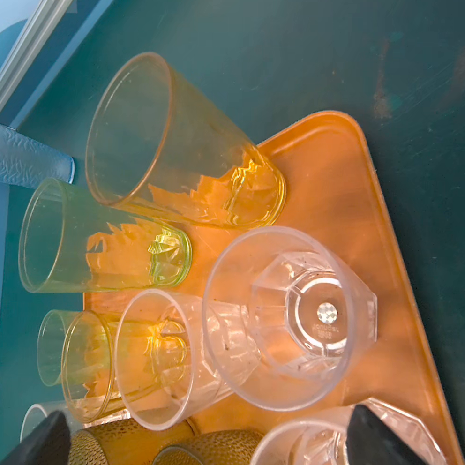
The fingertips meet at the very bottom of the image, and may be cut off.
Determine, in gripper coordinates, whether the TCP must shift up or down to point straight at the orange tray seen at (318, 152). up
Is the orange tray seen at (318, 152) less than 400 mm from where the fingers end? yes
